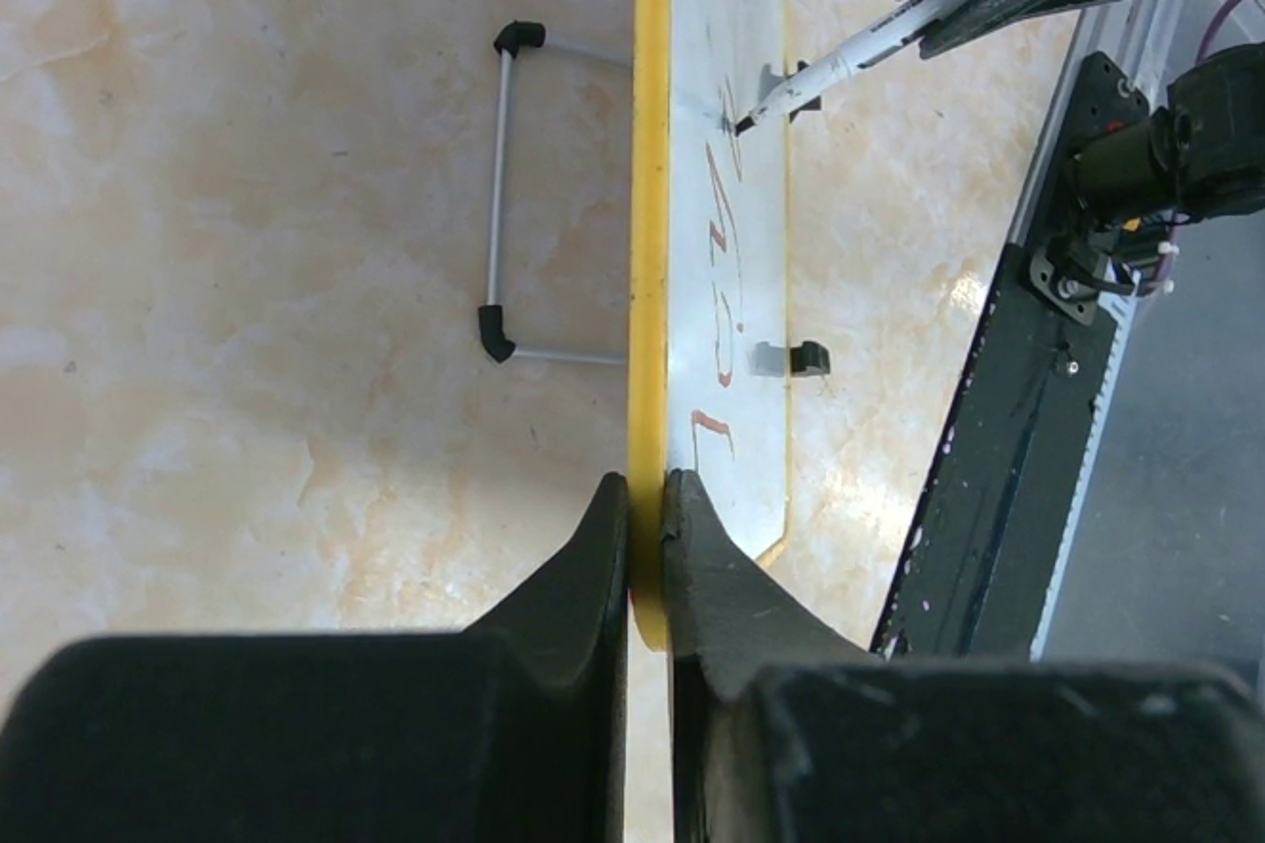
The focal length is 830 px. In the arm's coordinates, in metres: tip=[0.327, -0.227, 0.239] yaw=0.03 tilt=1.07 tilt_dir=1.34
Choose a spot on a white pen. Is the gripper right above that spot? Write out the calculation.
White pen: pixel (893, 31)
Spot straight below the gripper: (422, 494)
Offset right in the image ≈ 0.084 m
Offset up in the image ≈ 0.125 m
Image right, in the arm's axes = (cos(yaw), sin(yaw)) = (cos(0.03), sin(0.03)) = (1.000, 0.030)
Image up, in the arm's axes = (-sin(yaw), cos(yaw)) = (-0.030, 1.000)
Move = offset right * image right + offset up * image up = 0.084 * (1.000, 0.030) + 0.125 * (-0.030, 1.000) = (0.080, 0.128) m
Target = tip + move = (0.327, -0.227) + (0.080, 0.128) = (0.407, -0.099) m
Length of the move = sqrt(0.080^2 + 0.128^2) = 0.151 m
Lined up (within 0.02 m)? 0.151 >= 0.02, so no
